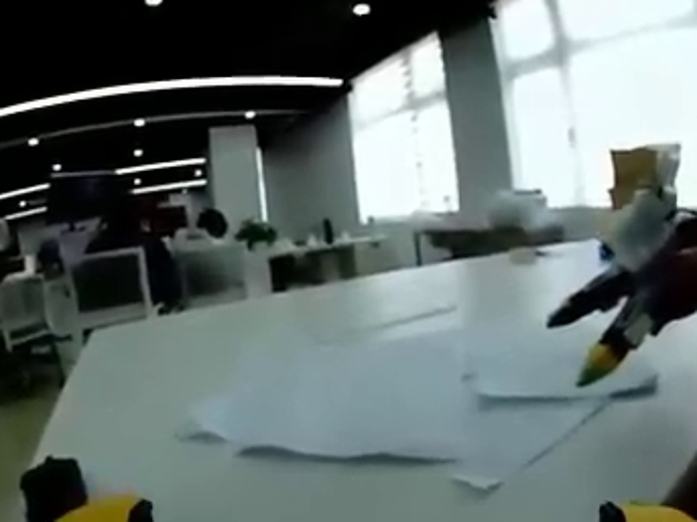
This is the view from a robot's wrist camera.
> How much distance separates the camera from point (498,57) in feet? Answer in JSON.
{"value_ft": 9.9}
> Is the camera closer to point (507,102) than to point (181,116)? Answer in JSON.
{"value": true}
> Estimate, in the real 3D scene, the distance from point (498,57) to point (517,496). (Unit: feet) Answer in JSON.
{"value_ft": 11.4}
> which of point (94,328) and point (517,496) does the camera see from farther away
Answer in JSON.
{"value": "point (94,328)"}
> does point (295,82) exceed 20 feet in distance from the camera
Answer in JSON.
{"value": false}
> Given 9 feet, is point (220,157) nearer the camera than that? Answer in JSON.
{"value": false}
> If you stretched a string from point (94,328) straight to point (507,102), how long would it be in feet? Answer in JSON.
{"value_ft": 10.6}
